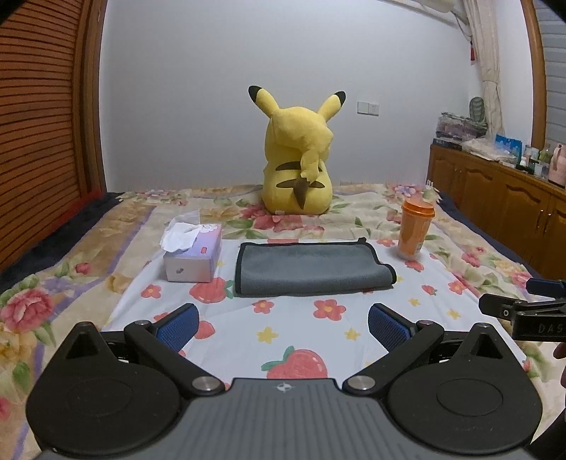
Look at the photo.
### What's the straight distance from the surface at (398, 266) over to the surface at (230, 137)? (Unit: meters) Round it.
Roughly 1.5 meters in a straight line.

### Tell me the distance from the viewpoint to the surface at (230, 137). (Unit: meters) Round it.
Close to 1.6 meters.

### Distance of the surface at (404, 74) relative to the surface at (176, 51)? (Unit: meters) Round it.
Somewhere around 1.6 meters.

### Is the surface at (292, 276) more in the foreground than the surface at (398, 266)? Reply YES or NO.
YES

